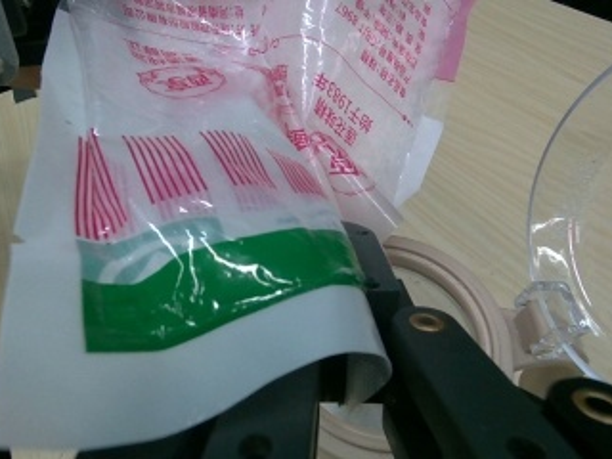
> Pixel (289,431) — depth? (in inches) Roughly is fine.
Roughly 2 in from the viewpoint.
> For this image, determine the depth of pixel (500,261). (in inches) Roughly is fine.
I'd estimate 10 in.
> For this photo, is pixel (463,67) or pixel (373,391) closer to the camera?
Looks like pixel (373,391).
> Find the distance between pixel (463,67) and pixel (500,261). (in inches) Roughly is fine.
It comes to 9 in.
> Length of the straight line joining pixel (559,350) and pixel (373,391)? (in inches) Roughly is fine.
Best guess: 3 in.
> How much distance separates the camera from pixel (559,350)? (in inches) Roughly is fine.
5 in.
